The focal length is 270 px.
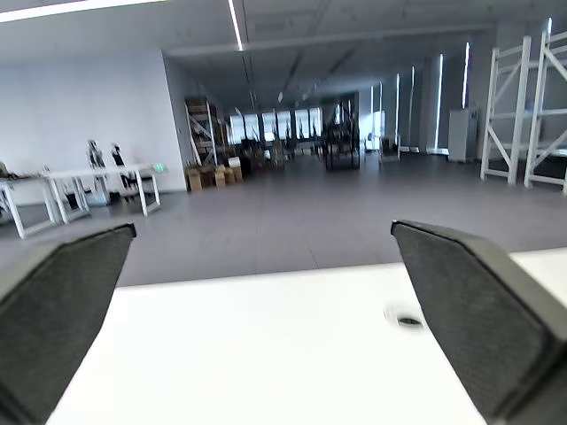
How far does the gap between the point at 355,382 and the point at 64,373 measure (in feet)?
0.96

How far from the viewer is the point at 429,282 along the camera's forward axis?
0.08m

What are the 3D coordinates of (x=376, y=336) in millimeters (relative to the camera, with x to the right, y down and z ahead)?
(120, 145, 344)

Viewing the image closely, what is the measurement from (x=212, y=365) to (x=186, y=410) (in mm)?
55

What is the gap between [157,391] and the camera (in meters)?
0.30

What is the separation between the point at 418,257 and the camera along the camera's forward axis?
0.271 ft

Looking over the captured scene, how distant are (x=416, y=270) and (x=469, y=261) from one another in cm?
2.4

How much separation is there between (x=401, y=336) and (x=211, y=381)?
238mm

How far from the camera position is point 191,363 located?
0.33 m

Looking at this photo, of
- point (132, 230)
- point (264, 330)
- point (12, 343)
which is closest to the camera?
point (12, 343)

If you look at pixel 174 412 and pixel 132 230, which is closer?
pixel 132 230

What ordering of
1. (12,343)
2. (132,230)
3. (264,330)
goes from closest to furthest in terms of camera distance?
(12,343) → (132,230) → (264,330)

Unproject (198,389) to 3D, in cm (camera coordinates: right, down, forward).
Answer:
(-9.4, 18.5, 30.0)

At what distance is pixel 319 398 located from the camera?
0.28 m

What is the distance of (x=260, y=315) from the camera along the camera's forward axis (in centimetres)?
40.1

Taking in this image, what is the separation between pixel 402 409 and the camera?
255 mm

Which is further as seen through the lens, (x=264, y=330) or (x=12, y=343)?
(x=264, y=330)

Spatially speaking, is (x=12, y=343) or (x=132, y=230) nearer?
(x=12, y=343)

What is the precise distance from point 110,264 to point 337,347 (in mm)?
313

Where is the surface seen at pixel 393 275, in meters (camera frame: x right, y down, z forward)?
(0.196, 0.091, 0.471)

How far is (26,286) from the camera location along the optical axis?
52mm

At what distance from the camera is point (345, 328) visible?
1.189 ft

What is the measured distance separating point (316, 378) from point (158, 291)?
0.33m
